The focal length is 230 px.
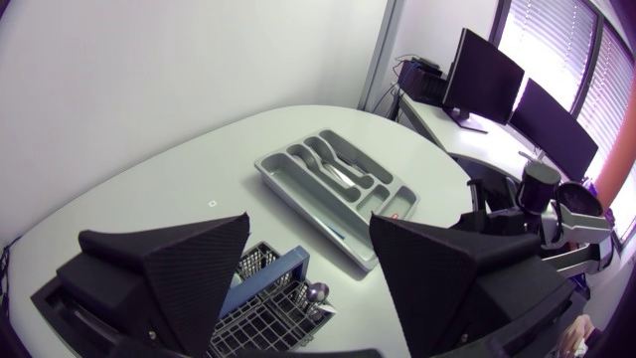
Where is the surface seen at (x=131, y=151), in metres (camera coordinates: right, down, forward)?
(-0.507, -0.030, 0.498)

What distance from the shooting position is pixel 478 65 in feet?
2.92

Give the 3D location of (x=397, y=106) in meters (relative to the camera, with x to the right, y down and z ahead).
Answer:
(0.612, -0.379, 1.428)

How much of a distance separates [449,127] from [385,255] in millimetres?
1253

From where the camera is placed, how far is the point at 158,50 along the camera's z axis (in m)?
0.42

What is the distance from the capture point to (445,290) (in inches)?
1.87

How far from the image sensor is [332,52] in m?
0.95

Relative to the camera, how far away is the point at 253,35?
614mm

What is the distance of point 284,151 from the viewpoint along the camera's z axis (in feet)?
1.89

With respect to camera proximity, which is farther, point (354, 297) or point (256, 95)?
point (256, 95)

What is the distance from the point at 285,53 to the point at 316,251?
26.47 inches

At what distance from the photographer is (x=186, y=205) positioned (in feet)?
1.52

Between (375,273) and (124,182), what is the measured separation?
2.183 feet

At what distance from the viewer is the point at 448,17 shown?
52.93 inches

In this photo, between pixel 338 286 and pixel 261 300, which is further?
pixel 338 286

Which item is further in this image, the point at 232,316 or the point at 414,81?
the point at 414,81

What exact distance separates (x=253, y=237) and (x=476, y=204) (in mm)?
413

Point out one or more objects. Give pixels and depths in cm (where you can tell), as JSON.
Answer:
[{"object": "organizer", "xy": [333, 184]}, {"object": "basket", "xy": [268, 308], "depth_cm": 23.6}]
